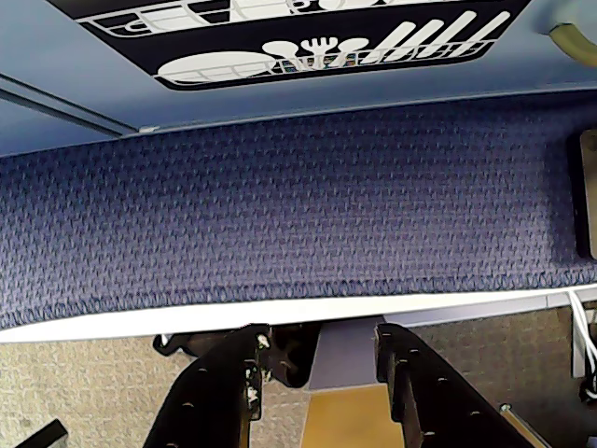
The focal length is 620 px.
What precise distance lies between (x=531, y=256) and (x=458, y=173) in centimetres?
5.7

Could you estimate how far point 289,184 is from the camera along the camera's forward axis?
11.65 inches

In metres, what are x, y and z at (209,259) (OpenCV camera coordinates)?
(-0.054, 0.019, 0.300)

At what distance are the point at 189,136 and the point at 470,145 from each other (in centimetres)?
13.6

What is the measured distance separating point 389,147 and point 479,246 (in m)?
0.066

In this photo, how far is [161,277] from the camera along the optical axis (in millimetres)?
302

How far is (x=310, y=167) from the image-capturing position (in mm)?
295

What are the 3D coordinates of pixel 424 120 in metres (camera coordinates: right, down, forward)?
(0.050, -0.048, 0.293)

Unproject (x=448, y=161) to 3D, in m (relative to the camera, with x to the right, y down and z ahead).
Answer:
(0.062, -0.029, 0.295)

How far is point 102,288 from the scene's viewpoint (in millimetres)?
303

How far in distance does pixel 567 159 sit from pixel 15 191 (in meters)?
0.276

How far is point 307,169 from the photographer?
0.968 ft

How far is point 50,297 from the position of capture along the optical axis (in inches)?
12.00

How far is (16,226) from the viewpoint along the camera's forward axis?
0.300 m

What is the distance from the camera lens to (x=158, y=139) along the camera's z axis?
0.295 metres

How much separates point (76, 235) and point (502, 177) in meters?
0.213

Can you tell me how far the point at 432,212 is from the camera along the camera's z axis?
0.977ft

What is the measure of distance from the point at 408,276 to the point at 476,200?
5.0 centimetres
